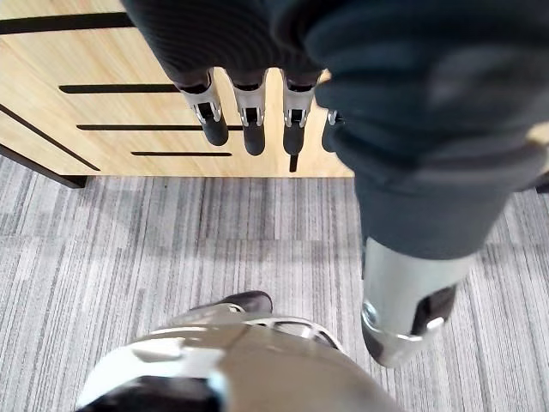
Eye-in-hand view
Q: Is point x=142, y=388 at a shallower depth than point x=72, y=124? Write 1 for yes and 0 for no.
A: 1
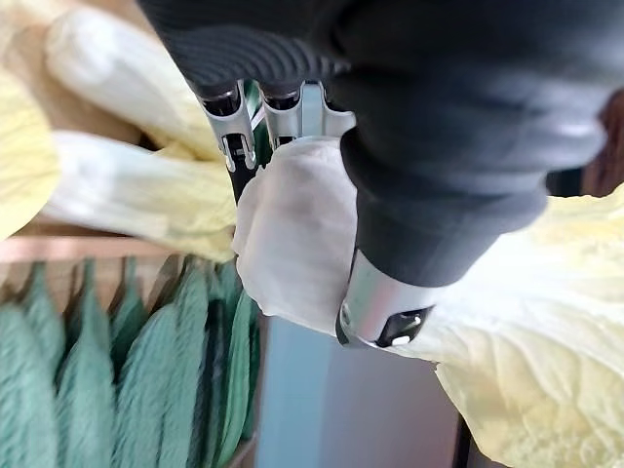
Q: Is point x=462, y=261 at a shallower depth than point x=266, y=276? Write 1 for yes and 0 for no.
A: 1
